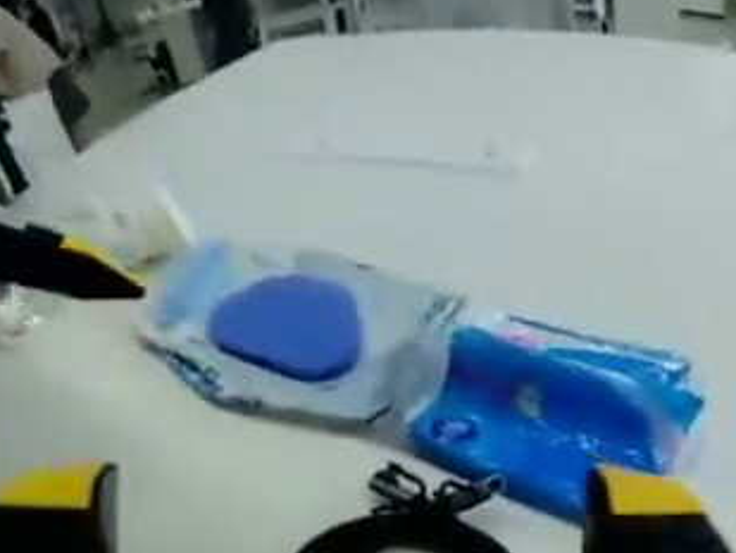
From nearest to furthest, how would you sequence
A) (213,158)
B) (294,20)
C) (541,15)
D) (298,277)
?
1. (298,277)
2. (213,158)
3. (541,15)
4. (294,20)

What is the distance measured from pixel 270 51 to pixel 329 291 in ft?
3.139

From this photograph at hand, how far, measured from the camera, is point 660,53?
0.684 meters

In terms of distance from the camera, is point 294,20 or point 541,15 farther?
point 294,20

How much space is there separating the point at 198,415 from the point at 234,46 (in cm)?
366.9

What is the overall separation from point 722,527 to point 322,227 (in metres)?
0.367

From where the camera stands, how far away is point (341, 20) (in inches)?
109.88

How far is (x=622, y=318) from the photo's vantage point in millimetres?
286

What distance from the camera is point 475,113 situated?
1.861ft

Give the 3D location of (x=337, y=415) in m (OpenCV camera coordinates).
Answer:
(-0.016, 0.074, 0.258)

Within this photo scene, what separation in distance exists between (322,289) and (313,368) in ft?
0.225

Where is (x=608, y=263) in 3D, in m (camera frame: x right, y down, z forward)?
(0.171, -0.008, 0.327)

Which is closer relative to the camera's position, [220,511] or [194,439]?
[220,511]

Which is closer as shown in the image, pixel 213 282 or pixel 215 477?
pixel 215 477

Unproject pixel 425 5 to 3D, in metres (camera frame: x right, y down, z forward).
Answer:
(0.166, -0.744, 1.232)

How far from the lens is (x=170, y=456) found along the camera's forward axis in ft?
0.860

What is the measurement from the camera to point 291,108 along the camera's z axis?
0.695 m

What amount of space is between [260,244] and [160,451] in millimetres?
207

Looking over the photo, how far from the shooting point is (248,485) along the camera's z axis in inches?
9.55

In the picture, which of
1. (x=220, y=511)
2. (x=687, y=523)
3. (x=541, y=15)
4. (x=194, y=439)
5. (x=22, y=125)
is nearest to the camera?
(x=687, y=523)

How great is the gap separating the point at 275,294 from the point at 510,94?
0.441 m

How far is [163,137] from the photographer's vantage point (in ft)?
2.359

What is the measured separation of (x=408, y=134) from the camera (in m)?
0.546
